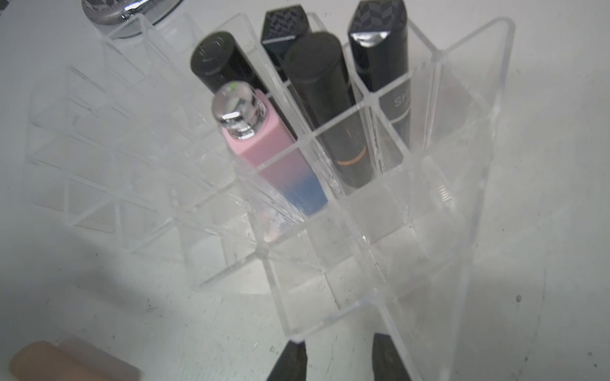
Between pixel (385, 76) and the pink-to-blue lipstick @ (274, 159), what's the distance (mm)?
~48 millimetres
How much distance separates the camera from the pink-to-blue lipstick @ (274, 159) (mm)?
97 millimetres or so.
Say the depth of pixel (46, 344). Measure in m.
Approximately 0.180 metres.
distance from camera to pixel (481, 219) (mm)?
Roughly 126 millimetres from the viewpoint.
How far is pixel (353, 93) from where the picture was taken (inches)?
3.6 inches or so.
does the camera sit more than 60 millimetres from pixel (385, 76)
Yes.
